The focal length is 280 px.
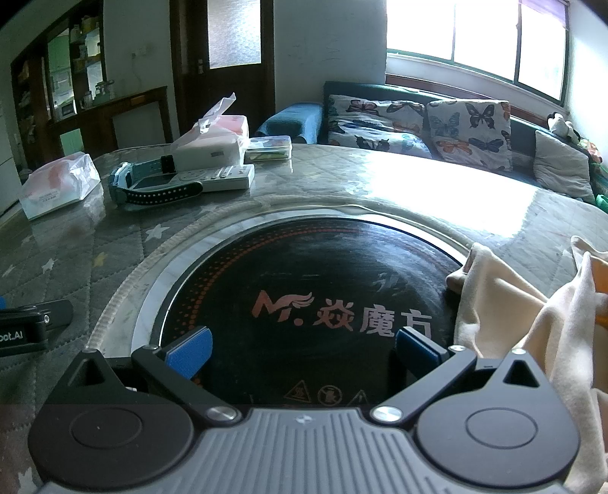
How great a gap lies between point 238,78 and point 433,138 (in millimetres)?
1576

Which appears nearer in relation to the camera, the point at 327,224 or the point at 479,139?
the point at 327,224

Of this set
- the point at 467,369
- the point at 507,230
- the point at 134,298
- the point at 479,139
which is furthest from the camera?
the point at 479,139

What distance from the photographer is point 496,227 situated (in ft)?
0.821

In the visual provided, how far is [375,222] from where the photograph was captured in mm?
254

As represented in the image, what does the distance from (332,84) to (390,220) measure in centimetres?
176.9

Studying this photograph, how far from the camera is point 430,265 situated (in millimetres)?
205

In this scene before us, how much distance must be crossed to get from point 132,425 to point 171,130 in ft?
8.520

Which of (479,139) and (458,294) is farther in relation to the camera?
(479,139)

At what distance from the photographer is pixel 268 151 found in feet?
1.201

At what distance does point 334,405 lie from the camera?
0.409 feet

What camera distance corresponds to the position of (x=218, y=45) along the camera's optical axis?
71.80 inches

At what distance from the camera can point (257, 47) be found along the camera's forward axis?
1.818 metres

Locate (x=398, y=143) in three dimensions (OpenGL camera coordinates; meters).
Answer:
(0.517, 0.662, -1.392)

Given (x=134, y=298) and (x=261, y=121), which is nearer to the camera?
(x=134, y=298)

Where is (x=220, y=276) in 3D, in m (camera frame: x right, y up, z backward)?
(-0.061, -0.010, -0.197)

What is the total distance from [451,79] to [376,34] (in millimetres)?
903

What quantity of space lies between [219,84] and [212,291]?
2.430m

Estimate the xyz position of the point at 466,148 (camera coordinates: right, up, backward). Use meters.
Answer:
(1.016, 0.718, -1.440)

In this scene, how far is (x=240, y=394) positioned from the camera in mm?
128

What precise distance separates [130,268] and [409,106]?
1810 mm

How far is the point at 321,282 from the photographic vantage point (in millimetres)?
193

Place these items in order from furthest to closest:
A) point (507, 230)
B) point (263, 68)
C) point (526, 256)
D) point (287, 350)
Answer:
point (263, 68), point (507, 230), point (526, 256), point (287, 350)
